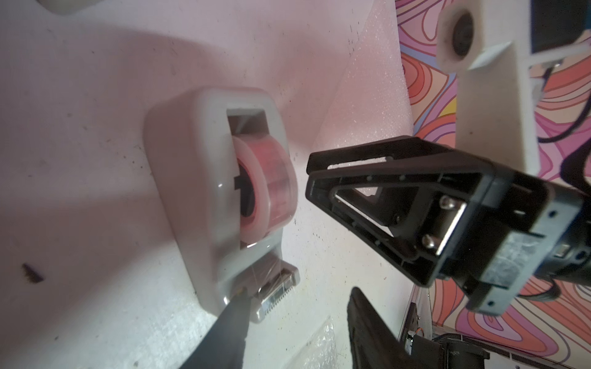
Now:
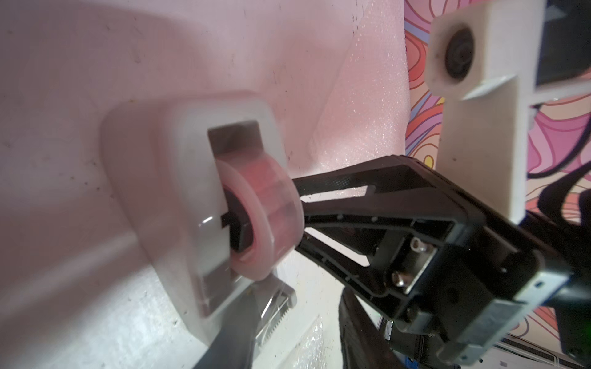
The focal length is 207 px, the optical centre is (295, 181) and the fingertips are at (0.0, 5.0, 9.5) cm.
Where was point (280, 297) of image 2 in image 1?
[283, 275]
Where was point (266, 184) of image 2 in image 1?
[269, 160]
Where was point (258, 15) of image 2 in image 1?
[265, 39]
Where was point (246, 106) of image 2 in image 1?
[255, 98]
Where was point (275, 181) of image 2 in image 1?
[277, 159]
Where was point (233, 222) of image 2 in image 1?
[243, 187]
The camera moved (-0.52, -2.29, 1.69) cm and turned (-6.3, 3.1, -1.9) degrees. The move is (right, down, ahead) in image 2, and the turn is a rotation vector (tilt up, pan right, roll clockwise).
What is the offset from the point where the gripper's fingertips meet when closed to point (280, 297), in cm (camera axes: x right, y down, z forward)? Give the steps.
Match in image 1: (283, 275)
Lens distortion: small
With the camera's turn undone = (283, 275) rotated by (6.3, -3.1, 1.9) degrees = (270, 249)
Shift in y = 249 - 297 = -48 px
Pixels from centre = 249 - 181 = 68 px
Depth = (focal length * move down - pixels from centre * move ahead) / shift = (207 * (-2.29) - 68 * 1.69) / (-48) = (-474.03 - 114.92) / (-48) = -588.95 / (-48) = 12.3 cm
Right of the camera ~ -0.9 cm
Down from the camera ~ 6.5 cm
From the fingertips = (right, down, depth) - fingertips = (-0.9, 6.5, 12.3) - (0.0, 5.0, 9.5) = (-0.9, 1.5, 2.8) cm
Would the fingertips close on that exact spot? no
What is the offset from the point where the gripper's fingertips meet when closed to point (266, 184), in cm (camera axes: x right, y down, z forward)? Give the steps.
Match in image 1: (269, 160)
Lens distortion: small
With the camera's turn undone = (269, 160) rotated by (6.3, -3.1, 1.9) degrees = (258, 135)
Shift in y = 135 - 184 = -49 px
Pixels from centre = 135 - 181 = -46 px
Depth = (focal length * move down - pixels from centre * move ahead) / shift = (207 * (-2.29) - (-46) * 1.69) / (-49) = (-474.03 - (-77.74)) / (-49) = -396.29 / (-49) = 8.1 cm
Right of the camera = (x - centre x) * depth / focal length = (266 - 295) * 8.1 / 207 = -1.1 cm
Down from the camera = (y - centre y) * depth / focal length = (184 - 181) * 8.1 / 207 = 0.1 cm
From the fingertips = (right, down, depth) - fingertips = (-1.1, 0.1, 8.1) - (0.0, 5.0, 9.5) = (-1.1, -4.9, -1.4) cm
Would the fingertips close on that exact spot? no
